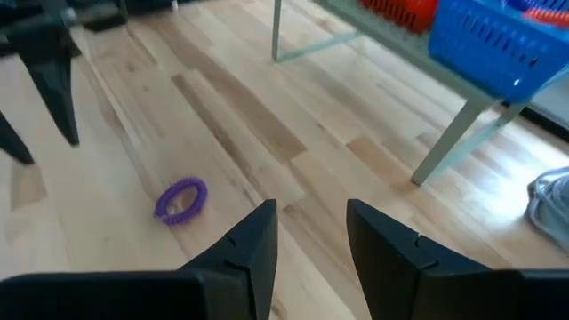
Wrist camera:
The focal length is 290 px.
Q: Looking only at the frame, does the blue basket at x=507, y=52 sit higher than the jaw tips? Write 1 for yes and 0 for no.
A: 1.
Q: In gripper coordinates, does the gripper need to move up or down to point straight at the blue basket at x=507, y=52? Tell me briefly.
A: It's up in the gripper's frame.
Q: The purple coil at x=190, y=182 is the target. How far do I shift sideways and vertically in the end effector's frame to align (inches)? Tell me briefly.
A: You'd move 4.7 in left and 3.0 in down.
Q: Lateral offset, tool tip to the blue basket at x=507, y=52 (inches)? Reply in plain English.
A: 5.7 in right to line up with the blue basket at x=507, y=52.
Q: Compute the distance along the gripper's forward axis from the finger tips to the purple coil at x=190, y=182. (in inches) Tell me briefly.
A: Something like 7.3 in.
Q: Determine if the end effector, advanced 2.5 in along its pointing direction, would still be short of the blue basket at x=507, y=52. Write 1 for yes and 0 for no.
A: 1
